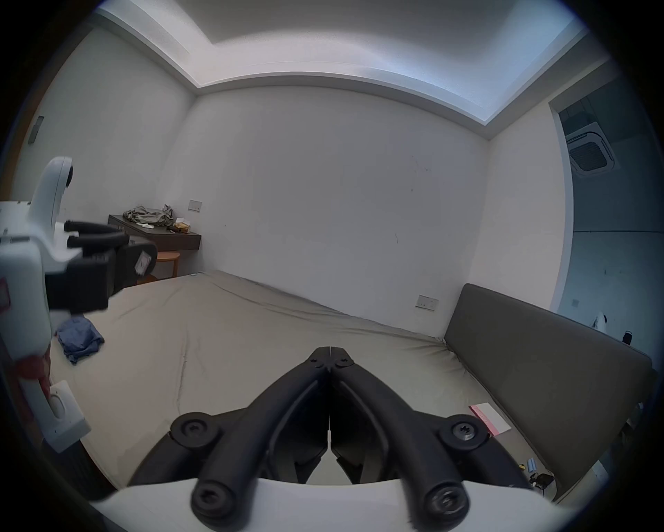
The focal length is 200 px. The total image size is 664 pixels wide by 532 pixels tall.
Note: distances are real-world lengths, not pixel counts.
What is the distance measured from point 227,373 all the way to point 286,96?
6.854 feet

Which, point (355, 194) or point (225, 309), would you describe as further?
point (355, 194)

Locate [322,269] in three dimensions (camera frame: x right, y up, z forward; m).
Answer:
(-0.072, -0.022, 1.451)

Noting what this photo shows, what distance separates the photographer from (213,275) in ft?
4.44

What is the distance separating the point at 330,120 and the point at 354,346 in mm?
1676

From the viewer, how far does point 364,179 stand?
1.36 m

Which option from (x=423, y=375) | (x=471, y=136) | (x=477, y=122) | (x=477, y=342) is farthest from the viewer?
(x=471, y=136)

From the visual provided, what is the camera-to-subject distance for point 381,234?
1.39 m

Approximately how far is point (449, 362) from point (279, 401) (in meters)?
1.34

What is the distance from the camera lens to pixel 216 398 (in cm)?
41.3

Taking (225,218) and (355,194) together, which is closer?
(355,194)

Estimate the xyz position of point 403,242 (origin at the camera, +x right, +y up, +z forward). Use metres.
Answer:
(0.522, 0.172, 1.378)

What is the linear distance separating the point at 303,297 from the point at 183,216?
1.43 metres

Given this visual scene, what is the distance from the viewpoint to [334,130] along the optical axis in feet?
4.40

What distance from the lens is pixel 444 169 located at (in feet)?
4.22

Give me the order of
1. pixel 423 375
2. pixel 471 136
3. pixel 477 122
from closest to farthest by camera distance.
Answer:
pixel 423 375, pixel 477 122, pixel 471 136

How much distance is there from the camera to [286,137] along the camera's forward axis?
1.38 meters

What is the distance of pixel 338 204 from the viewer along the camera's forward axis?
139.7cm

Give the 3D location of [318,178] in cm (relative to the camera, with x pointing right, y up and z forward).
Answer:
(-10.2, 66.8, 139.2)

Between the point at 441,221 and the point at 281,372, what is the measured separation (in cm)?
144.0

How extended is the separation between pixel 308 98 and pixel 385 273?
1.67 meters

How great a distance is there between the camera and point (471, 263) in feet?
4.37
